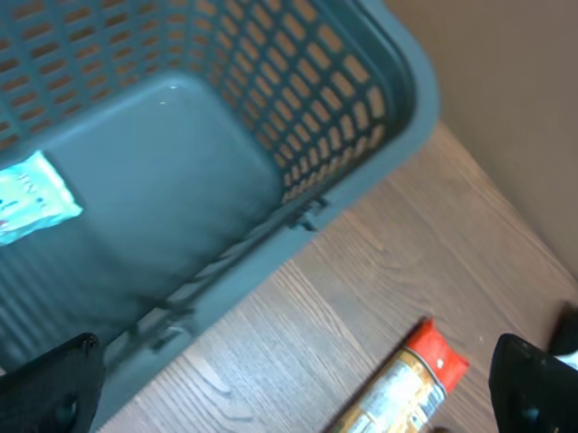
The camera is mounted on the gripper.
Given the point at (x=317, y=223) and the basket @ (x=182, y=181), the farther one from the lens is the basket @ (x=182, y=181).
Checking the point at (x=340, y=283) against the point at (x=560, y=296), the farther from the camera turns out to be the point at (x=560, y=296).
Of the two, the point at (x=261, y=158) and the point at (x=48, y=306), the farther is the point at (x=261, y=158).
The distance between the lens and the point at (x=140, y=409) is 422mm.
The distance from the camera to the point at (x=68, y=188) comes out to 432mm.
